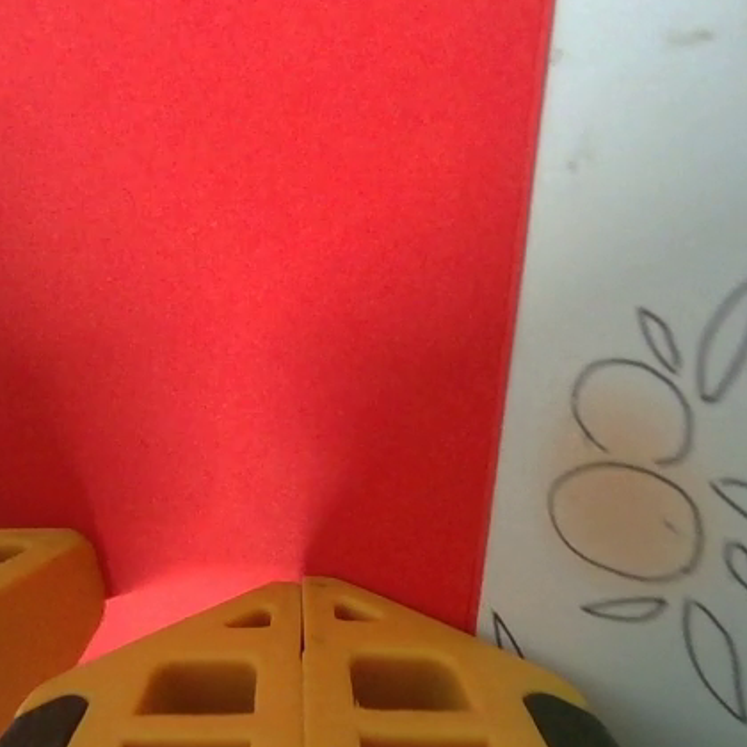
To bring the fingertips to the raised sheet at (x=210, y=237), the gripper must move 1 centimetre to the left, 5 centimetres up and 1 centimetre forward.
